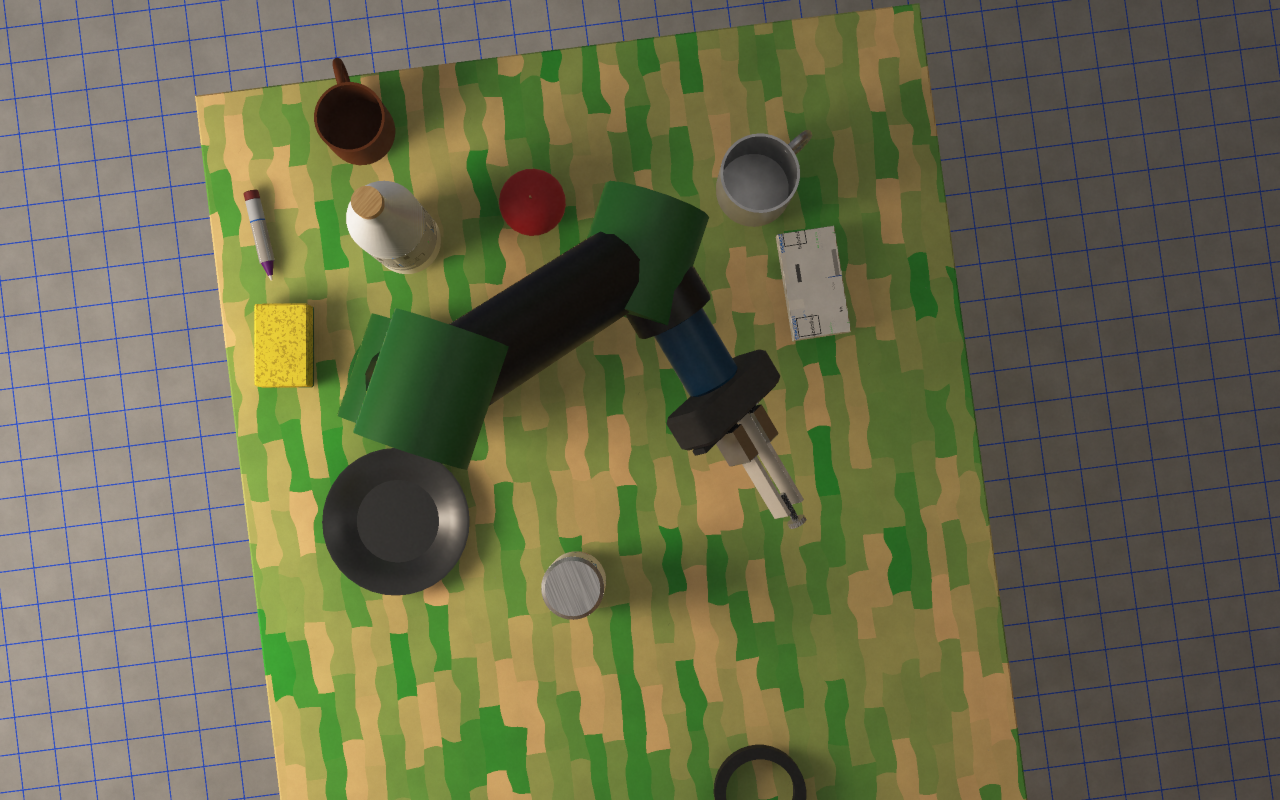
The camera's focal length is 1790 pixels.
Identify whichever of the mug at pixel (759,178) and pixel (211,330) lies farther from the camera. Format: JSON
Answer:
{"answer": "pixel (211,330)"}
Work out how far the sponge at pixel (284,346) is from the camera's viewpoint. (Unit: m) Format: JSON
Answer:
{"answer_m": 1.97}
Of the marker at pixel (260,231) and pixel (179,765), which has the smaller depth? Format: JSON
Answer:
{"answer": "marker at pixel (260,231)"}
What's the range from the camera to pixel (396,265)? (Unit: m) Format: JSON
Answer:
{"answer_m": 1.92}
What is the depth value of pixel (546,226)? (Unit: m) Format: JSON
Answer:
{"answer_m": 1.96}
